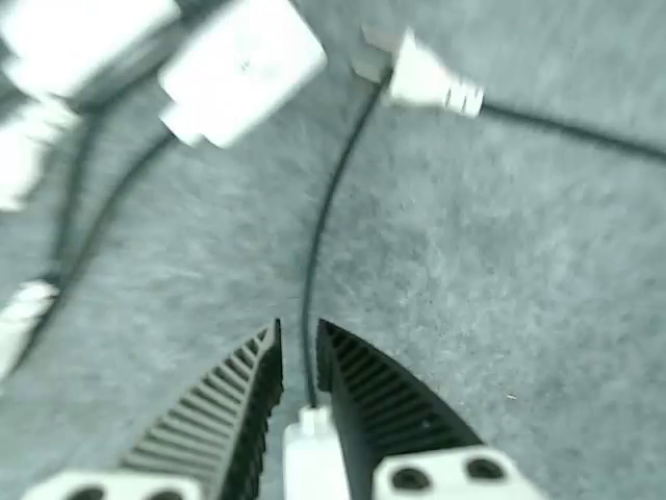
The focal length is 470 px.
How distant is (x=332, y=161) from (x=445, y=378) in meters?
0.091

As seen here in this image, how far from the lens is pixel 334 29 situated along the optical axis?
15.6 cm

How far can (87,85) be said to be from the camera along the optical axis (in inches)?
5.78

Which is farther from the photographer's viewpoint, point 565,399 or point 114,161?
point 565,399

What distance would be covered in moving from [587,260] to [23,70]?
0.673ft

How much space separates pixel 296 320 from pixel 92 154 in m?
0.085

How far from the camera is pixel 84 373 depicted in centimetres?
15.5

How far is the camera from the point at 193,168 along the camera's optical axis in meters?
0.155

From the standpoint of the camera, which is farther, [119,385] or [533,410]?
[533,410]

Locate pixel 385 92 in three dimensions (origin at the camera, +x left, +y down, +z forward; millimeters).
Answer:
(-22, -53, 164)

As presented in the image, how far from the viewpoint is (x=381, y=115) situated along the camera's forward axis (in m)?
0.164

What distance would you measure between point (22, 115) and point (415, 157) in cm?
12.7

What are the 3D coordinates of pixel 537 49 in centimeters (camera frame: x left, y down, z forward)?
(-7.7, -7.0, 17.1)

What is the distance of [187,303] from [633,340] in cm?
17.4

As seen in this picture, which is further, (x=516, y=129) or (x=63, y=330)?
(x=516, y=129)

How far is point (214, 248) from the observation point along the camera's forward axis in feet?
0.520

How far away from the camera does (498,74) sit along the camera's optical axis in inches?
6.68

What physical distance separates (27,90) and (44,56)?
0.44 inches

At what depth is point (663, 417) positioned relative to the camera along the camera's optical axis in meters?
0.197

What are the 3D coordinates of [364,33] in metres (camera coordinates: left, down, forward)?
(-0.014, -0.071, 0.160)

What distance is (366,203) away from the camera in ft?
0.547
